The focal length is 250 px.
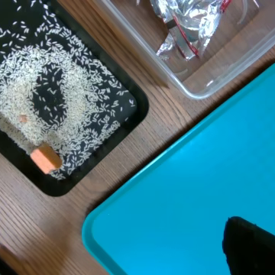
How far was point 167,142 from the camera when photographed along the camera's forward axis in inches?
14.57

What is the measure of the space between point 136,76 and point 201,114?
0.11 metres

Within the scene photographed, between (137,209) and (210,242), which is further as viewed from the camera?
(210,242)

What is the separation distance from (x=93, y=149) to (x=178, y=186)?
0.14 m

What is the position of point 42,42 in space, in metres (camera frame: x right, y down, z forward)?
(-0.128, -0.128, 0.321)

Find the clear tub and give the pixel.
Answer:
[259,38]

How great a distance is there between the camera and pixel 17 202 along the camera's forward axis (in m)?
0.35

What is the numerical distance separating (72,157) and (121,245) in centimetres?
15.9

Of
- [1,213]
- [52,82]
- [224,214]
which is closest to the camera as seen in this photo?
[52,82]

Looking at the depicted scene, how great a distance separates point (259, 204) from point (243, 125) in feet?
0.42

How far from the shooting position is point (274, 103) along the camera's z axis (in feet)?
1.24

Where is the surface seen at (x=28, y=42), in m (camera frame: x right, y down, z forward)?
(-0.148, -0.128, 0.318)

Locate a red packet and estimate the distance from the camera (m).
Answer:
(188, 46), 0.331 m

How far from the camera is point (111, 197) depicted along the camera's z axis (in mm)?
359

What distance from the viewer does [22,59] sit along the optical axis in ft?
1.05

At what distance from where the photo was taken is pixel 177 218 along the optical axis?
391mm

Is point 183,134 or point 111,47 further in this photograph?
point 183,134

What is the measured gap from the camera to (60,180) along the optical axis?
0.36 meters

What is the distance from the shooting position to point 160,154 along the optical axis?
35.7cm

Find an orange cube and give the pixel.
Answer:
(46, 159)
